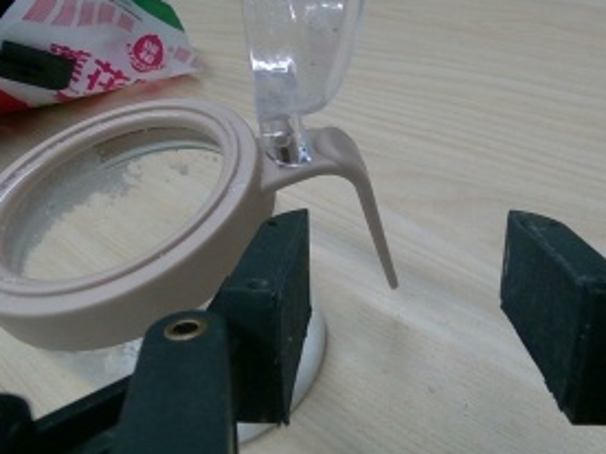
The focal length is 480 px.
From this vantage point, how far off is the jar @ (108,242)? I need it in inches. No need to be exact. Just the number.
10
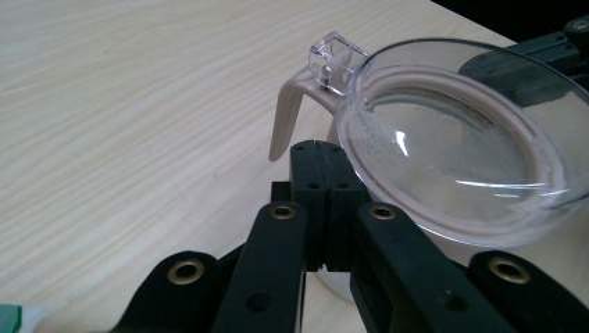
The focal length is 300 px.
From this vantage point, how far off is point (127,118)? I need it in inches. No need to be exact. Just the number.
8
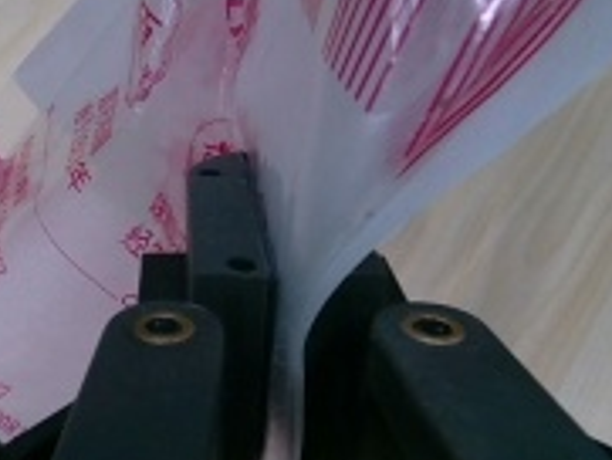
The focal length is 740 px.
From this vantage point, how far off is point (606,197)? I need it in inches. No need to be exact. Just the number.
10
